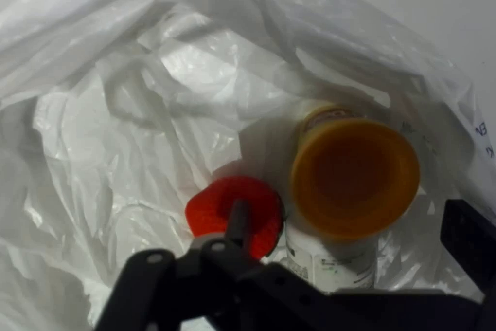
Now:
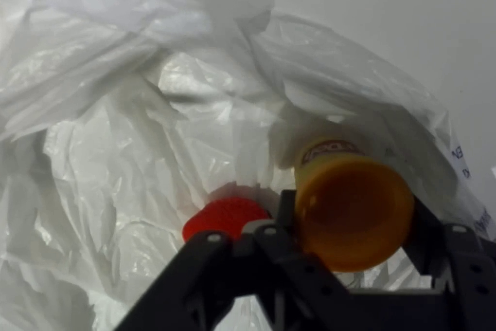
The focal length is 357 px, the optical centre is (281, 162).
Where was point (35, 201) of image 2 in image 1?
[25, 180]
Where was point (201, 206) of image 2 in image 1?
[202, 187]
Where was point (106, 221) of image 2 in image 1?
[102, 203]
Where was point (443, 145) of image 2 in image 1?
[465, 120]
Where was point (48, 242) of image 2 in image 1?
[39, 225]
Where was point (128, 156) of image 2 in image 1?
[125, 131]
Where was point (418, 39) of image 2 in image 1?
[437, 3]
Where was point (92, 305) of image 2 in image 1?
[87, 295]
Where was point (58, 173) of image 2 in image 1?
[50, 151]
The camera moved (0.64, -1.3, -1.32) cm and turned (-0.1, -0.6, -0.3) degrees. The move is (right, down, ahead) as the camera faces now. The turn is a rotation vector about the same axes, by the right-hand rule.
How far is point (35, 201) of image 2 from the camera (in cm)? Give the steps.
Same point in image 1: (25, 180)
Lens distortion: small
Without the rotation = (25, 180) rotated by (0.1, 0.6, 0.3) degrees = (31, 178)
Shift in y = 178 - 201 = -23 px
Pixels from centre = 178 - 162 = 16 px
Depth = (focal length · move down - pixels from centre · move ahead) / shift = (357 · (-1.3) - 16 · (-1.32)) / (-23) = (-464.1 - (-21.12)) / (-23) = -442.98 / (-23) = 19.3 cm
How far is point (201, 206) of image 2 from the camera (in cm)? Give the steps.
Same point in image 1: (202, 187)
Lens distortion: small
Without the rotation = (202, 187) rotated by (0.1, 0.6, 0.3) degrees = (206, 186)
Shift in y = 186 - 206 = -20 px
Pixels from centre = 186 - 162 = 24 px
Depth = (focal length · move down - pixels from centre · move ahead) / shift = (357 · (-1.3) - 24 · (-1.32)) / (-20) = (-464.1 - (-31.68)) / (-20) = -432.42 / (-20) = 21.6 cm
